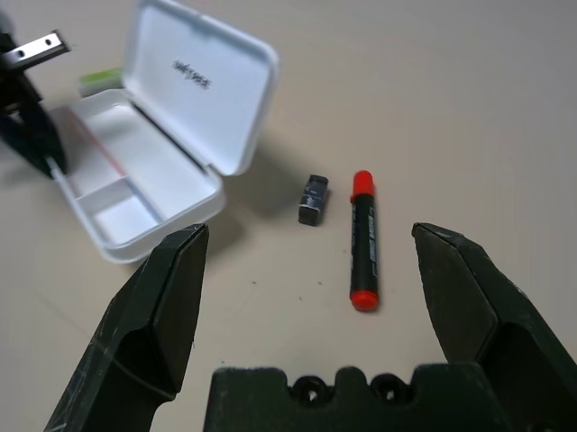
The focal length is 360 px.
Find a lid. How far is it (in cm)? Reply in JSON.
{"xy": [201, 76], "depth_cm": 25.7}
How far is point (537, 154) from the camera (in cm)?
33.7
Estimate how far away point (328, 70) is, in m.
0.444
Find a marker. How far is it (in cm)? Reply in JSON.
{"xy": [363, 242], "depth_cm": 24.7}
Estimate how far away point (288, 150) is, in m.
0.338
